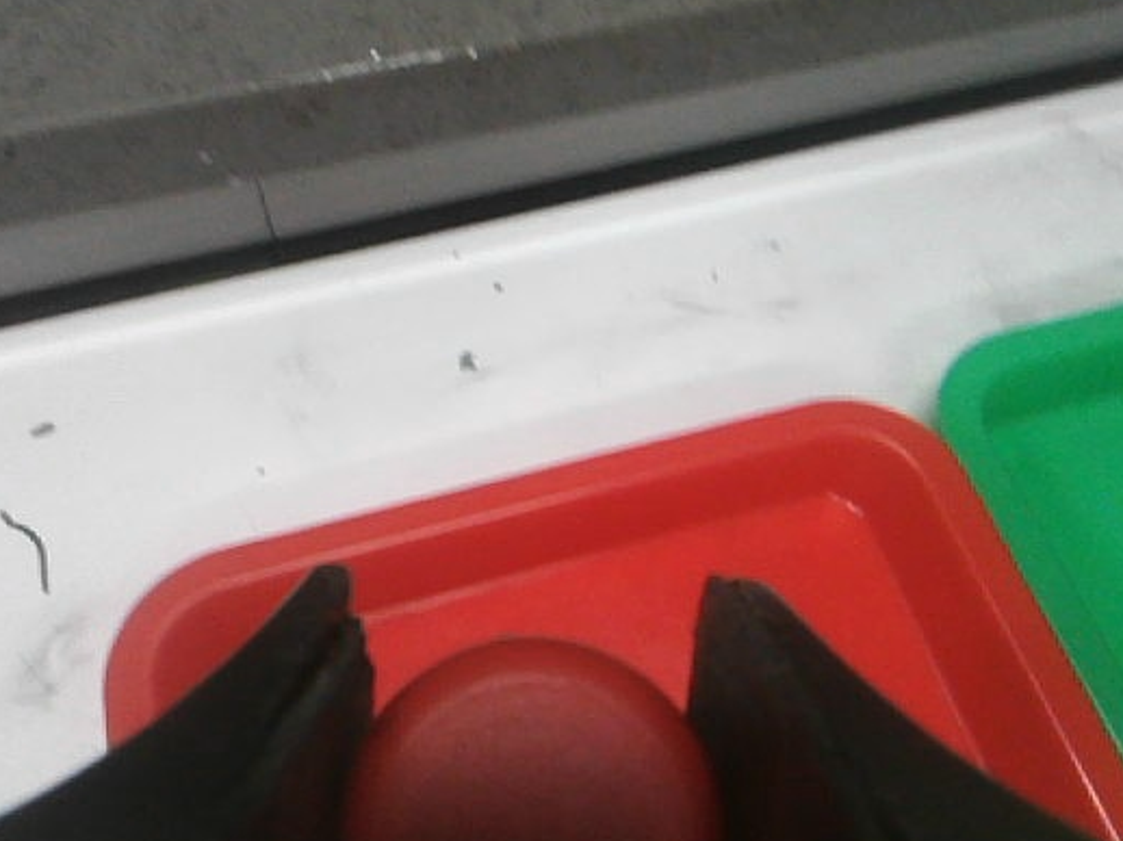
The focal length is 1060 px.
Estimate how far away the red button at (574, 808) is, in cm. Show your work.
True size ≈ 3.5 cm
Edges: (347, 808), (716, 808)
Size in the image = 716 − 347 = 369 px
Depth = focal length × true size ÷ size in the image = 1060 × 3.5 ÷ 369 = 10.1 cm
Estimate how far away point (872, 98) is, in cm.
42.8
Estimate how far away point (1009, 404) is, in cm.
36.5
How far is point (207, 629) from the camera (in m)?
0.31
